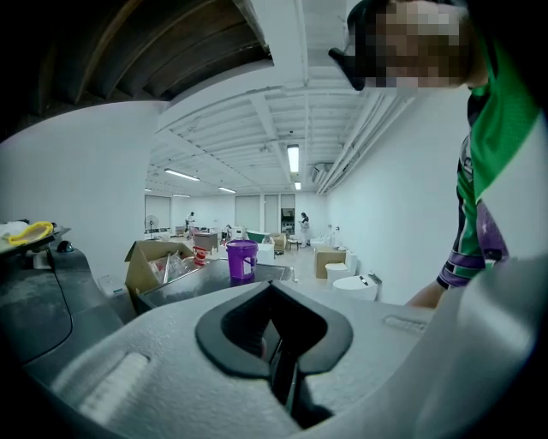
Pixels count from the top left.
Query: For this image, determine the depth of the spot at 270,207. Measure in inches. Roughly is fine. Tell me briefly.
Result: Seen from the camera, the spot at 270,207 lies at a depth of 189 inches.
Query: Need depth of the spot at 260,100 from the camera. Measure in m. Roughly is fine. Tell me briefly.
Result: Along the camera's viewing axis, the spot at 260,100 is 1.19 meters out.
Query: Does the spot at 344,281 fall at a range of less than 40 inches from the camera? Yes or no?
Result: No.
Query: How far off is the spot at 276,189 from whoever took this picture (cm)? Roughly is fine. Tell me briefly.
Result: From where the picture was taken, the spot at 276,189 is about 476 centimeters away.
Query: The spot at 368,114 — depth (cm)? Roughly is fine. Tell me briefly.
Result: From where the picture was taken, the spot at 368,114 is about 97 centimeters away.
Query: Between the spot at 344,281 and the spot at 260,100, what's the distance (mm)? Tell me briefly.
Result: The straight-line distance between the spot at 344,281 and the spot at 260,100 is 2750 millimeters.
